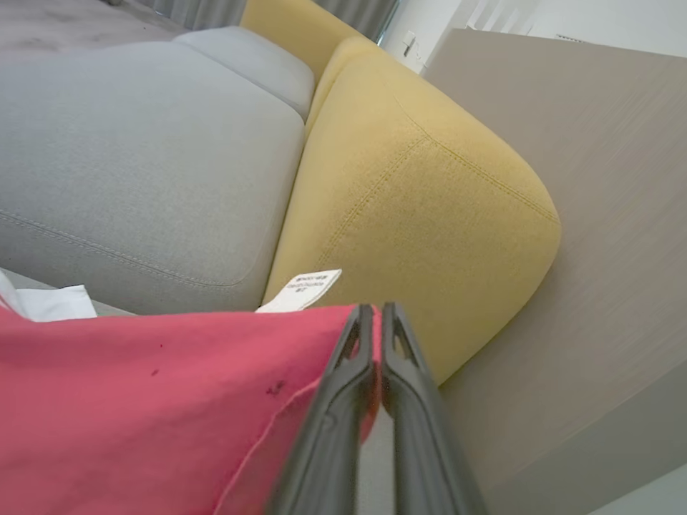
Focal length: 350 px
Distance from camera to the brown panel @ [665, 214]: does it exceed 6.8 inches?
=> Yes
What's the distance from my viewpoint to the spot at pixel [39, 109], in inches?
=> 22.8 inches
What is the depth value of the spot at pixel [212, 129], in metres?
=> 0.830 metres
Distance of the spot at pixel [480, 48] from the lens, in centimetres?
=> 107.4 centimetres
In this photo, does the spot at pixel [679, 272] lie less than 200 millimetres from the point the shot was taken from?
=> No
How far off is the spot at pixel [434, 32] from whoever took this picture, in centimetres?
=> 158.7 centimetres
